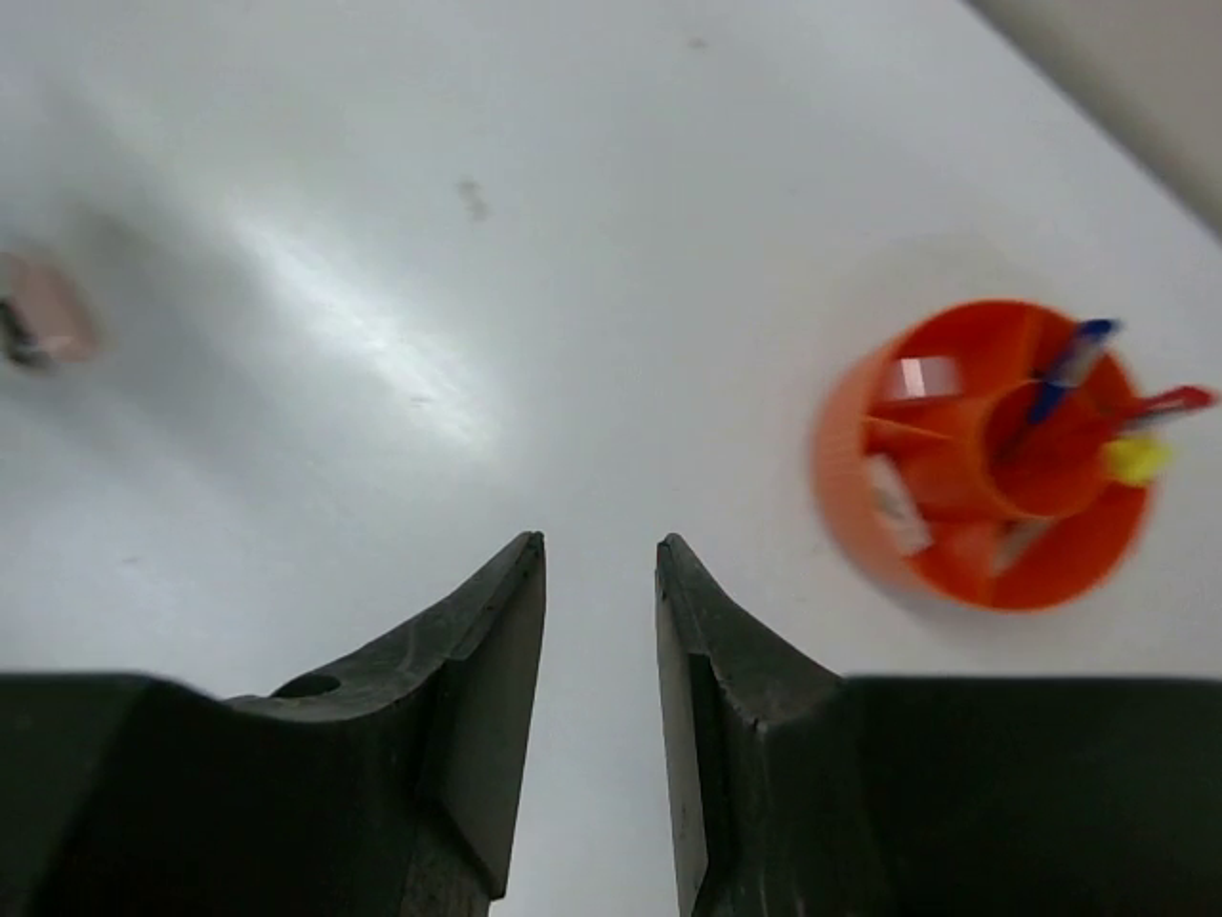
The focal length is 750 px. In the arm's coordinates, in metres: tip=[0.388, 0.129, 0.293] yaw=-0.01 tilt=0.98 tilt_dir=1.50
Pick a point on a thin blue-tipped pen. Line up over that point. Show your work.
Thin blue-tipped pen: at (1070, 360)
Where the gripper would land: (574, 541)
Error right in the picture ≈ 0.199 m
Error up in the picture ≈ 0.076 m
Picture right, in the arm's axes = (cos(yaw), sin(yaw)) = (cos(-0.01), sin(-0.01)) = (1.000, -0.010)
Picture up, in the arm's axes = (-sin(yaw), cos(yaw)) = (0.010, 1.000)
Move = error right × picture right + error up × picture up = 0.199 × (1.000, -0.010) + 0.076 × (0.010, 1.000) = (0.200, 0.074) m
New position = tip + move = (0.388, 0.129) + (0.200, 0.074) = (0.588, 0.203) m
Distance to move = √(0.200² + 0.074²) = 0.213 m
Lined up before moving (within 0.02 m)? 0.213 ≥ 0.02, so no
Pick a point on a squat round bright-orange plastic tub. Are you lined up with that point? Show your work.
Squat round bright-orange plastic tub: at (850, 478)
Where the gripper would land: (574, 541)
Error right in the picture ≈ 0.129 m
Error up in the picture ≈ 0.031 m
Picture right, in the arm's axes = (cos(yaw), sin(yaw)) = (cos(-0.01), sin(-0.01)) = (1.000, -0.010)
Picture up, in the arm's axes = (-sin(yaw), cos(yaw)) = (0.010, 1.000)
Move = error right × picture right + error up × picture up = 0.129 × (1.000, -0.010) + 0.031 × (0.010, 1.000) = (0.129, 0.030) m
New position = tip + move = (0.388, 0.129) + (0.129, 0.030) = (0.517, 0.159) m
Distance to move = √(0.129² + 0.030²) = 0.132 m
Lined up (within 0.02 m)? 0.132 ≥ 0.02, so no
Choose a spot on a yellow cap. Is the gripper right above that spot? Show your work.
Yellow cap: at (1135, 459)
Where the gripper would land: (574, 541)
Error right in the picture ≈ 0.259 m
Error up in the picture ≈ 0.040 m
Picture right, in the arm's axes = (cos(yaw), sin(yaw)) = (cos(-0.01), sin(-0.01)) = (1.000, -0.010)
Picture up, in the arm's axes = (-sin(yaw), cos(yaw)) = (0.010, 1.000)
Move = error right × picture right + error up × picture up = 0.259 × (1.000, -0.010) + 0.040 × (0.010, 1.000) = (0.259, 0.037) m
New position = tip + move = (0.388, 0.129) + (0.259, 0.037) = (0.647, 0.166) m
Distance to move = √(0.259² + 0.037²) = 0.262 m
Lined up (within 0.02 m)? 0.262 ≥ 0.02, so no
